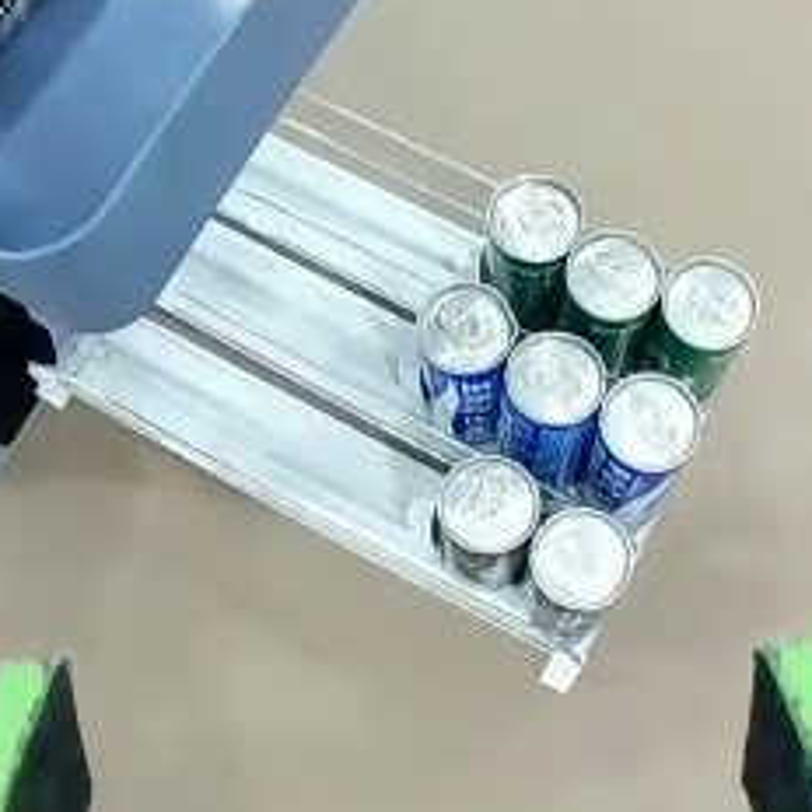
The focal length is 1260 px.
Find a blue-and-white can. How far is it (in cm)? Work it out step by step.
Pixel: (649, 414)
Opposite edges: (599, 427), (682, 464)
Span in the image = √((682 - 599)² + (464 - 427)²) = 91 px
True span ≈ 4.6 cm
Depth = focal length · true span / span in the image = 1260 · 4.6 / 91 = 63.7 cm
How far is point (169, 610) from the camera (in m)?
0.731
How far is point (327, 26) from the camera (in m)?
0.559
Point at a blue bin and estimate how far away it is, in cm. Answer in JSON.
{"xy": [120, 47], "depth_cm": 58.5}
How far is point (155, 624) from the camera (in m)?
0.727
